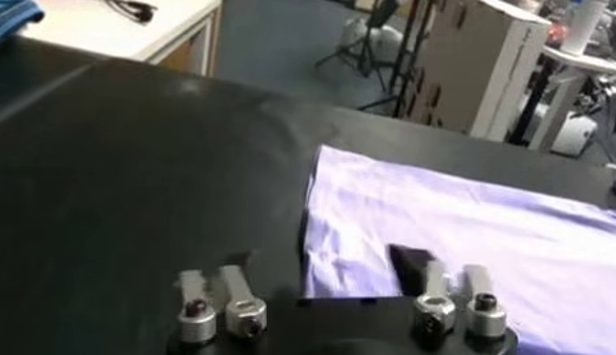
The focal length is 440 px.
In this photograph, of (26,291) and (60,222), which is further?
(60,222)

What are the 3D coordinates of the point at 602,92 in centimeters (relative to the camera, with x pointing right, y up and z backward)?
(135.7, 39.0, -198.2)

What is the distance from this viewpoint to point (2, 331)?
228 mm

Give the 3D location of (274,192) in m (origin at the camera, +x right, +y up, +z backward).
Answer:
(-0.029, -0.013, -0.380)

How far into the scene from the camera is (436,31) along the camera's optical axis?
1726 millimetres

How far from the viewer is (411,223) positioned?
36.8cm

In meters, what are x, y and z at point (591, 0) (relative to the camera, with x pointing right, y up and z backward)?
(0.813, 0.506, -1.217)

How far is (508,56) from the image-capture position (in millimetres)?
1194

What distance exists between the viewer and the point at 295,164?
16.87 inches

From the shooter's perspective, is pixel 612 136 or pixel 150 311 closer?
pixel 150 311

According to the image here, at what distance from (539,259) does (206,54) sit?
0.939 metres

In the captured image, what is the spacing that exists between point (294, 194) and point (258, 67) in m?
2.797

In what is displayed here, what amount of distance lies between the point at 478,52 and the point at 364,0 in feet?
14.765

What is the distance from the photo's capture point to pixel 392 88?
3.175 m

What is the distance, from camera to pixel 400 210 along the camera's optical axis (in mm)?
381

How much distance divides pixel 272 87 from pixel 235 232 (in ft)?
8.313

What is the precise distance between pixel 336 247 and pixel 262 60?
302.5 centimetres

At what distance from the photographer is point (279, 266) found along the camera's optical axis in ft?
1.015

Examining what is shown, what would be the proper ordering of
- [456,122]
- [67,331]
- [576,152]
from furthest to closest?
[576,152] → [456,122] → [67,331]

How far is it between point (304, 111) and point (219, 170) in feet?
0.584

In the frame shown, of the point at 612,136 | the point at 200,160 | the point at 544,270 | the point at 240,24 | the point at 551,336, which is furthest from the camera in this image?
the point at 240,24

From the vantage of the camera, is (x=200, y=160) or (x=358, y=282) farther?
(x=200, y=160)

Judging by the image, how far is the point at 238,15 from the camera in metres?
4.126
